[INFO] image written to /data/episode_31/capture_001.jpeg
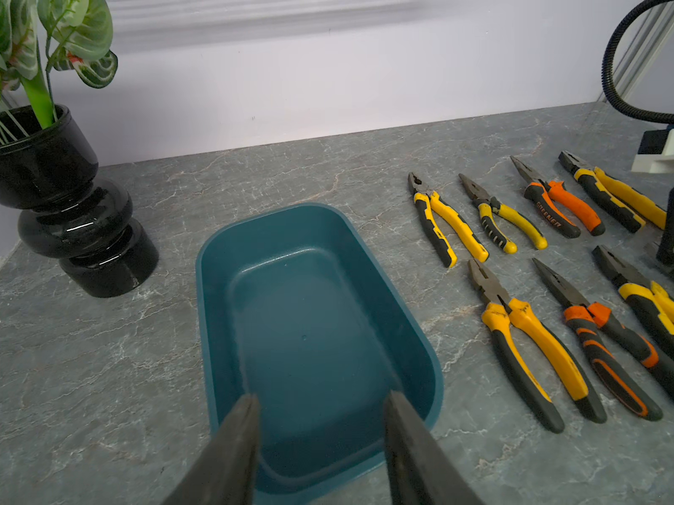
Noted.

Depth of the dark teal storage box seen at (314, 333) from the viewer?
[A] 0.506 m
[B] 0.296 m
B
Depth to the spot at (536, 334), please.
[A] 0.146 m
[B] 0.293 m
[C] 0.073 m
B
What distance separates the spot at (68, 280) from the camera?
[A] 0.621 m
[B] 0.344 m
B
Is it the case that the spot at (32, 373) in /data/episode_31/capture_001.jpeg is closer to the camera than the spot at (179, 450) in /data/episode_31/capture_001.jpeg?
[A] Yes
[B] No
B
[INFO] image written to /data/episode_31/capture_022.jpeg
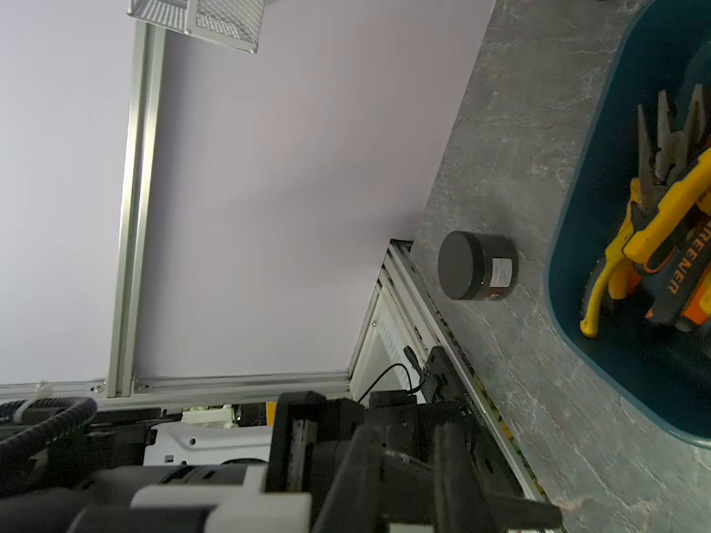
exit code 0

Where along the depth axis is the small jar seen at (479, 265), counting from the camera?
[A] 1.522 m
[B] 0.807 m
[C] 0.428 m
C
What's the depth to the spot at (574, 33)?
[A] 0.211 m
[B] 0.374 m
B
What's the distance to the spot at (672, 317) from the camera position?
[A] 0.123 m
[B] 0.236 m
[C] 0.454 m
B
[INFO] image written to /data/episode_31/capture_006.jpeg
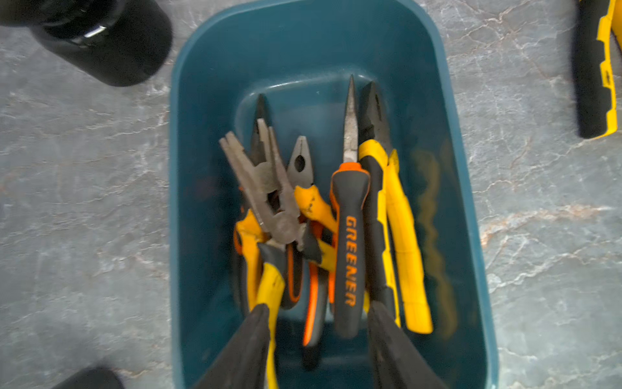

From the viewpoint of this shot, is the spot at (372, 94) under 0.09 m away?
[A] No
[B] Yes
A
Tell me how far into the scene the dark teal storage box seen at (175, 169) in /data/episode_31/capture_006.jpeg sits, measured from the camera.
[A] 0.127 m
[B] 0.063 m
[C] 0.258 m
A
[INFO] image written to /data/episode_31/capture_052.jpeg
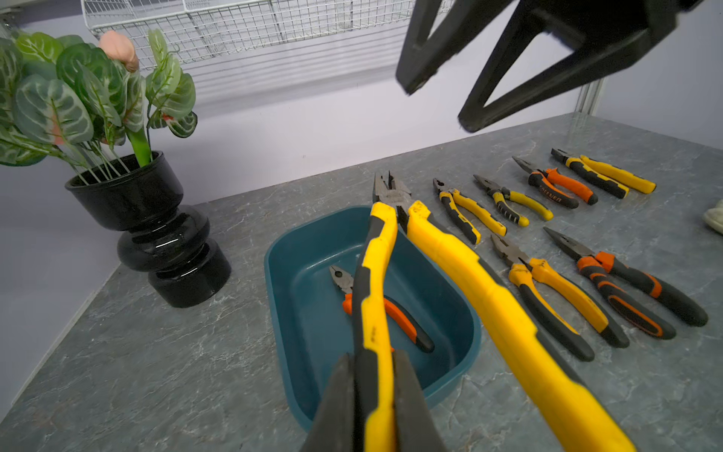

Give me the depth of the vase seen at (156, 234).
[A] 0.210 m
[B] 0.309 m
B
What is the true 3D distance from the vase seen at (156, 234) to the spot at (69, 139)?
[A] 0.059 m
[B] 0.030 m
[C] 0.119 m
C
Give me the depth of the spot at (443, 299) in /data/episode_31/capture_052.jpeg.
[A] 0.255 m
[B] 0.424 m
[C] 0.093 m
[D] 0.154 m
A
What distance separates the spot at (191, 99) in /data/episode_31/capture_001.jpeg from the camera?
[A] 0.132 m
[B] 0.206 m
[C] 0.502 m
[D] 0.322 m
C
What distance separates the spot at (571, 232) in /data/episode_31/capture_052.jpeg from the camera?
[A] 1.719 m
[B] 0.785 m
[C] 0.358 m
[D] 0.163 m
C
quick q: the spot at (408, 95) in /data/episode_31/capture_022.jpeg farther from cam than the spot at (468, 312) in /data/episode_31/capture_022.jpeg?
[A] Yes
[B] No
A
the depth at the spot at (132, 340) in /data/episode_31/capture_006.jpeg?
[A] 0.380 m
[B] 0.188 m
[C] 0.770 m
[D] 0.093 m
B
